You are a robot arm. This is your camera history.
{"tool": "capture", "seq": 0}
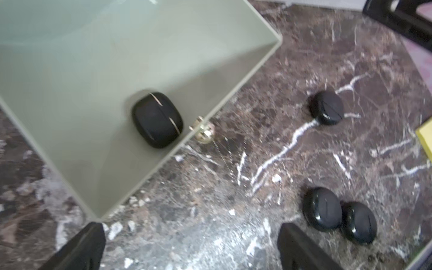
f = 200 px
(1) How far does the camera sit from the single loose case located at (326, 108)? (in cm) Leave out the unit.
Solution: 30.6
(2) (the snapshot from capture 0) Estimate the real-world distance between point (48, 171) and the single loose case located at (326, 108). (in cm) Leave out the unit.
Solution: 34.5
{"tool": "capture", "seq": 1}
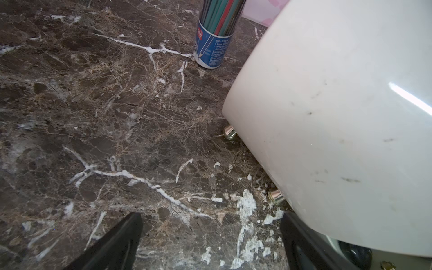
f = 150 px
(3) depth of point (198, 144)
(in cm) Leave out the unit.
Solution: 25.9
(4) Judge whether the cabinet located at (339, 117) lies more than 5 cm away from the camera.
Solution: Yes
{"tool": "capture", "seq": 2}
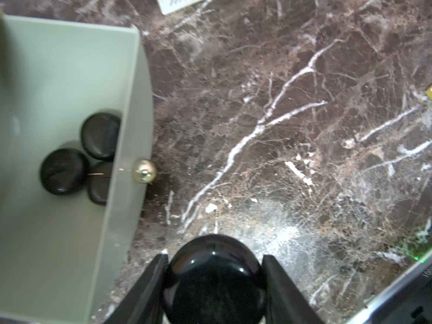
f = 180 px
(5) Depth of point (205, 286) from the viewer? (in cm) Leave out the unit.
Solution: 7.4
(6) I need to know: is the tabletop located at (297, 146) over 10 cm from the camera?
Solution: Yes
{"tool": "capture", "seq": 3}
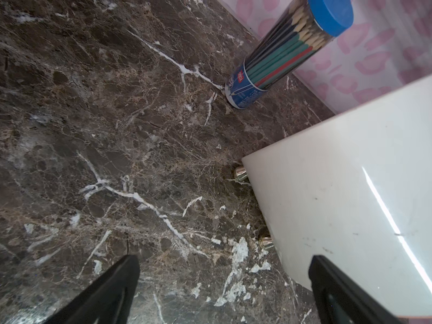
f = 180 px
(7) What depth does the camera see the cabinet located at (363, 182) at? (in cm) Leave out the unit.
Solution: 15.2
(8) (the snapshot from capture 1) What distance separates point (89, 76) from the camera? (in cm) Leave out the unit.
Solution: 24.9
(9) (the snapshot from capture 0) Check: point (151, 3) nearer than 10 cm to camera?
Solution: No
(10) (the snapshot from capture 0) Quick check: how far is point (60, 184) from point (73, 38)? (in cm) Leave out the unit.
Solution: 13.8
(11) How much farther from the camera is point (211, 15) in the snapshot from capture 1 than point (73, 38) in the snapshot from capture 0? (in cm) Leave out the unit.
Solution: 3.8
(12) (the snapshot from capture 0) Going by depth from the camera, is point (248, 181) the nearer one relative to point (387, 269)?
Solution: Yes
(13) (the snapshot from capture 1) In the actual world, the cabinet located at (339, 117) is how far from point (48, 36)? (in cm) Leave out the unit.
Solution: 41.5
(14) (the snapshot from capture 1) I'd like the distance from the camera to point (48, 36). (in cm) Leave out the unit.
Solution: 25.3
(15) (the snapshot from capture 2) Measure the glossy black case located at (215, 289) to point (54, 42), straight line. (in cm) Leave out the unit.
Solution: 22.1
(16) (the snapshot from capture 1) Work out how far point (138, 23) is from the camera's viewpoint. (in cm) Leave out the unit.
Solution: 30.9
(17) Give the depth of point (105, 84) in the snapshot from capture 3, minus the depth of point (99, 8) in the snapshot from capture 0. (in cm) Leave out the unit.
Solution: 7.6
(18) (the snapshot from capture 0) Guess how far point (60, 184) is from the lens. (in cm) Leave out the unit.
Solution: 18.2
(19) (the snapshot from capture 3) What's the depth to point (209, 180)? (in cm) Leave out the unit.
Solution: 31.3
